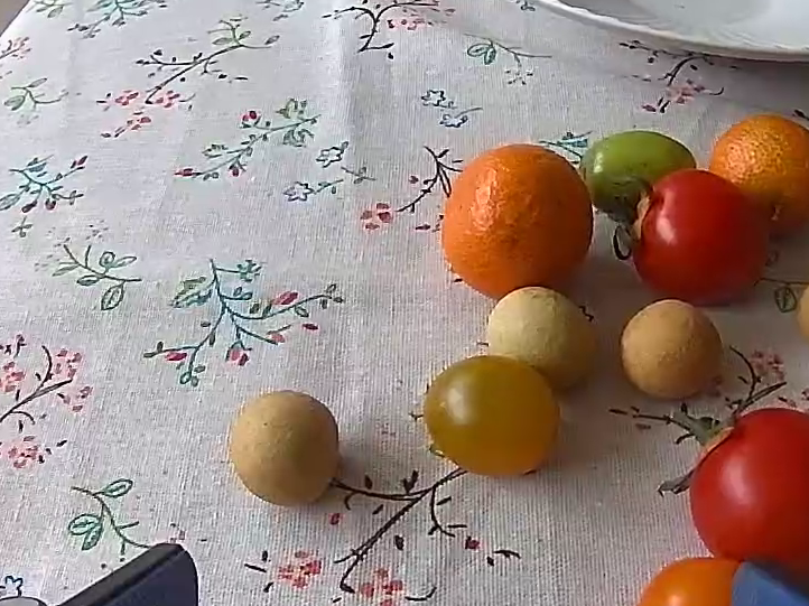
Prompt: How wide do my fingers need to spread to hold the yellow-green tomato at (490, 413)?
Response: roughly 3.1 cm

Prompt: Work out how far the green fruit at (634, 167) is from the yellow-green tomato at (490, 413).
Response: roughly 9.2 cm

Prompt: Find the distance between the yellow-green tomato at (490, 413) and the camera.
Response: roughly 18.4 cm

